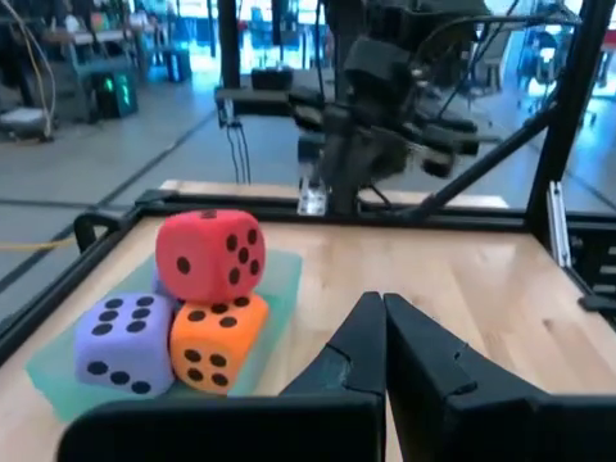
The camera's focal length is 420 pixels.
**Question:** In which direction, left or right, would the red die need to slide to be horizontally centred in this wrist-camera image?
**Answer:** right

**Question:** The dice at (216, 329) stays put; if you carried the teal tray at (73, 397) there, would you move it right or left across the image?
**Answer:** right

**Question:** With the teal tray at (73, 397) as the fixed target, is the red die moved down or up in the image?
**Answer:** down

**Question:** Compared with the dice, is the red die down or up in the picture?
**Answer:** up

**Question:** Will the fingertips go beyond the teal tray at (73, 397) if the gripper is pushed forward 70 mm? Yes or no?
**Answer:** no

**Question:** Does forward motion of 300 mm put the gripper's fingertips on the far side of the point level with the dice? Yes or no?
**Answer:** yes

